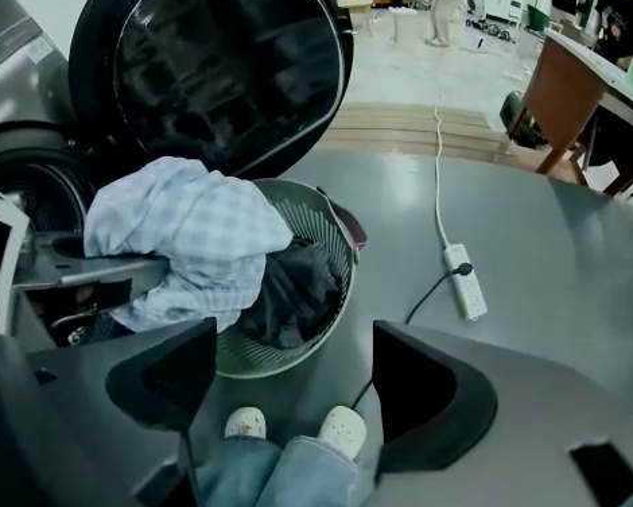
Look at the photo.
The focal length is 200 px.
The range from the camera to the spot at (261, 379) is 50.5 cm.
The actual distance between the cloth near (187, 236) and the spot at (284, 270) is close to 31.6 cm.
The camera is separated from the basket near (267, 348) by 42.8 cm.
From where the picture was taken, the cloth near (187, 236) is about 14.2 cm away.
